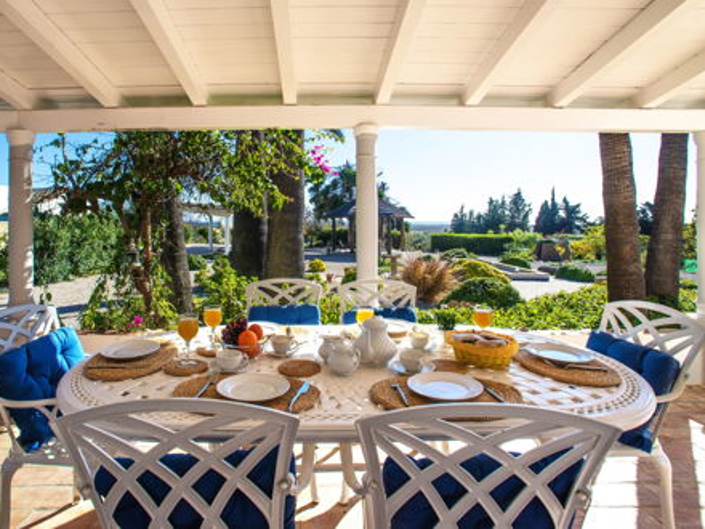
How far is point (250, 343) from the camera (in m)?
1.725
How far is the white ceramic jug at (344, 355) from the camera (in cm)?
155.4
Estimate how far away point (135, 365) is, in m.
1.616
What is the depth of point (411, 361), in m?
1.591
